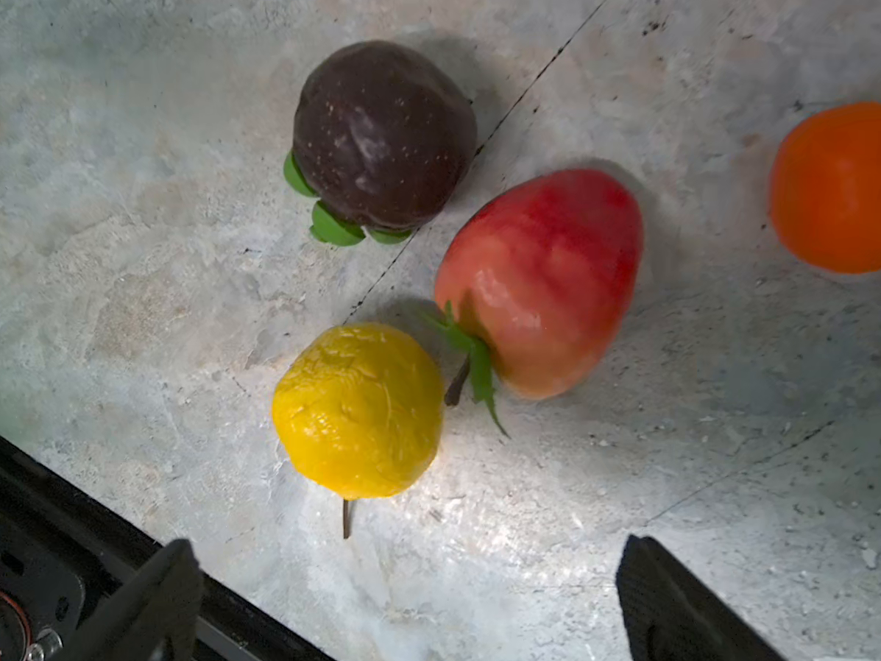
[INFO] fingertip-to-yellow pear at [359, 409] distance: 57 millimeters.
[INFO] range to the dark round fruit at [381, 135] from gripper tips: 103 millimeters.
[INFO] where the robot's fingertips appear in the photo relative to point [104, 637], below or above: Above.
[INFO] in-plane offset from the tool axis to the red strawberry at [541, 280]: 39 millimeters right / 26 millimeters up.
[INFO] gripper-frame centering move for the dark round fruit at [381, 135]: 6 millimeters left / 58 millimeters up.
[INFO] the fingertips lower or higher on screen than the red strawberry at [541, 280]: Lower.
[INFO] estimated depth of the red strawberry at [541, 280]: 138 millimeters.
